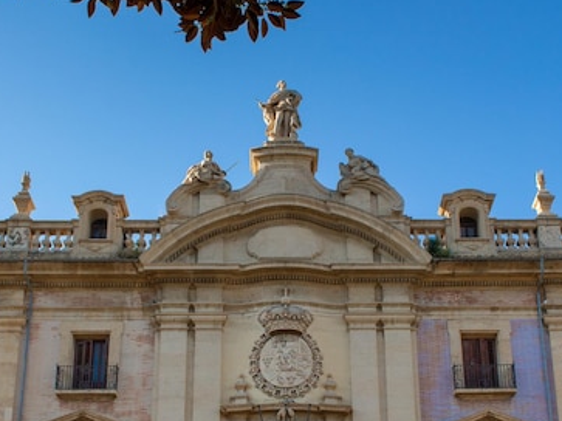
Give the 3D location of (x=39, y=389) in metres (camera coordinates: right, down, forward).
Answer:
(-5.60, 4.15, 26.66)

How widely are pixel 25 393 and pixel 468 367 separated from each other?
10312 millimetres

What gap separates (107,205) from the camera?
28.8 m

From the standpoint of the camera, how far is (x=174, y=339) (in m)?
26.8

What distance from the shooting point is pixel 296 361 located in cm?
2646

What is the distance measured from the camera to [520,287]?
27704mm

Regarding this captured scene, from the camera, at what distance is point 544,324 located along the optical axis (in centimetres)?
2727

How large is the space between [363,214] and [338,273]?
157 centimetres

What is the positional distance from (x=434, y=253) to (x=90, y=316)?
8.42m

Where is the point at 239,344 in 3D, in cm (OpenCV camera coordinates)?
(-98, 313, 2685)

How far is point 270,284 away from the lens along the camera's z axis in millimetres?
27286

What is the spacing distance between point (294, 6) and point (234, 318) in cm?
1784

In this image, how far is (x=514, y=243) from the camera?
93.0ft

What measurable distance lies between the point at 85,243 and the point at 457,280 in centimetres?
907

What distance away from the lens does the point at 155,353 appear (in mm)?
26840

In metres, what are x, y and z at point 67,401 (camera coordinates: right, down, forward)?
(-4.92, 4.41, 26.48)

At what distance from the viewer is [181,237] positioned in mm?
27513

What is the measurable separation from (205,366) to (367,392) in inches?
149
